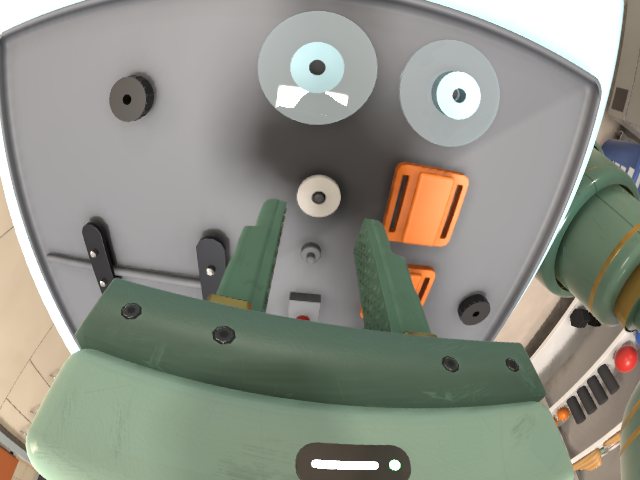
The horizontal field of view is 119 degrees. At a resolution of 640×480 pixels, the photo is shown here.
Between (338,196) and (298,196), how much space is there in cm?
2.4

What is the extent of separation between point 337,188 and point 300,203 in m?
0.02

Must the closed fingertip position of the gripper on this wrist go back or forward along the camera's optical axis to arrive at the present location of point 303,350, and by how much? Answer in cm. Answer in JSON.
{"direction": "back", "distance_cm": 9.3}

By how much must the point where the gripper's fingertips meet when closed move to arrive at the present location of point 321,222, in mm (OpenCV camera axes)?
(0, -5, 52)

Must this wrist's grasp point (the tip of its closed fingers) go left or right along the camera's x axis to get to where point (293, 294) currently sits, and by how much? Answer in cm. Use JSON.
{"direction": "left", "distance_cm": 2.1}

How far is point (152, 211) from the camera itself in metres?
0.20

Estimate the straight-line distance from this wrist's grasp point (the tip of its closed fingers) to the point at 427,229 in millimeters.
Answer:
81

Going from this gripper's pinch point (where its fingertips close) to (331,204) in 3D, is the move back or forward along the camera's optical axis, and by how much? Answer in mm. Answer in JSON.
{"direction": "forward", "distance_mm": 33}

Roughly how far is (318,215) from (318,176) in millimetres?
25

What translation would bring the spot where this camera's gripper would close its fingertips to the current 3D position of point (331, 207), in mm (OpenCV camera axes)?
(6, -13, 34)

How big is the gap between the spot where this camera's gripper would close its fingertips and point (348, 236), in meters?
0.06

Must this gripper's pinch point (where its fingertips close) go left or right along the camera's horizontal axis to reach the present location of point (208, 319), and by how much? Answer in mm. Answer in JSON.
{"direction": "left", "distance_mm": 24}

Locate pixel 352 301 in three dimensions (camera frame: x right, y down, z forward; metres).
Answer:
(0.026, 0.049, 0.242)

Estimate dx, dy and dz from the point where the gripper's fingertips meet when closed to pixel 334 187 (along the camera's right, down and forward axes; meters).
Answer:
(0.008, -0.024, 0.027)

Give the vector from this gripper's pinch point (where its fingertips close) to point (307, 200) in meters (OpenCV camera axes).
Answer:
(-0.008, -0.017, 0.032)

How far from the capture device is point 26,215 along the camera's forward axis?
0.630 feet

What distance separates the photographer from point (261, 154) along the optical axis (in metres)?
0.18

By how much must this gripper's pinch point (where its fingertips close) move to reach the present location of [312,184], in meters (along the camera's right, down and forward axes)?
(-0.005, -0.026, 0.026)

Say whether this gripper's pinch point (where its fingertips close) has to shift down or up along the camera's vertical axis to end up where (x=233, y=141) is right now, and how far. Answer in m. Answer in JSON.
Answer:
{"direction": "up", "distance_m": 0.053}

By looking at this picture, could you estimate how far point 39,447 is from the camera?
0.03 m
